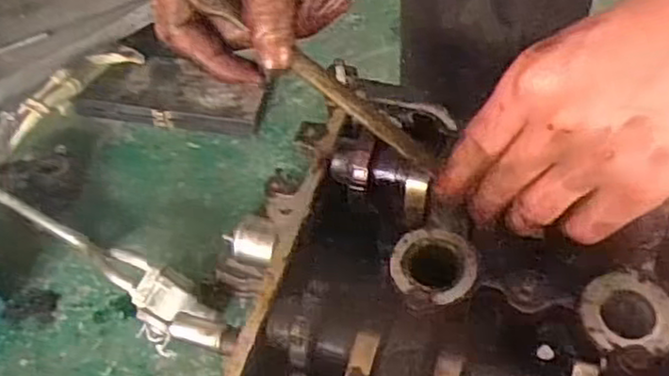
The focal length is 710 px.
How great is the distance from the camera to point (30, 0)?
1.199 metres

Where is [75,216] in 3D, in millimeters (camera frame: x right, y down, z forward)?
(-395, 43, 1078)

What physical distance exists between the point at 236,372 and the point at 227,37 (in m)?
0.151

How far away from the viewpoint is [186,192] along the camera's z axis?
113.0 cm

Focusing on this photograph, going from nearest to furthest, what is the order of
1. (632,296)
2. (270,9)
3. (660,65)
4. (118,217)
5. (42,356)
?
(660,65), (270,9), (632,296), (42,356), (118,217)

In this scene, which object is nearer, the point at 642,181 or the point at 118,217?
the point at 642,181

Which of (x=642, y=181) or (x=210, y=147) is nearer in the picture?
(x=642, y=181)

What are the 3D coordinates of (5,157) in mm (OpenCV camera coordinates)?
(-485, -44, 1038)

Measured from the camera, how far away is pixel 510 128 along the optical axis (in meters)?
0.276

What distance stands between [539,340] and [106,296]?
765mm

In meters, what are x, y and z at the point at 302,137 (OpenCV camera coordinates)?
(-0.017, -0.028, 0.388)

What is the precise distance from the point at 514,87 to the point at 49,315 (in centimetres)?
85.6

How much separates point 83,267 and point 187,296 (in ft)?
0.595

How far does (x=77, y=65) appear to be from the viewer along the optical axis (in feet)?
3.701

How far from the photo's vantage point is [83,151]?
3.714 feet

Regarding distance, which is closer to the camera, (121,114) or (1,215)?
(1,215)

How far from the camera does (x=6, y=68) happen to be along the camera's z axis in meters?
1.134

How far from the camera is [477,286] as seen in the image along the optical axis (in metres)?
0.334

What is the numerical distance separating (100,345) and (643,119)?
32.94 inches

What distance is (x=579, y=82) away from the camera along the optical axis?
0.249m

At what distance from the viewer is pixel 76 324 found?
946 millimetres

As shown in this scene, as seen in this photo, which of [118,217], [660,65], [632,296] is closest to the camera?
[660,65]

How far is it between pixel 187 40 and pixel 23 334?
0.770m
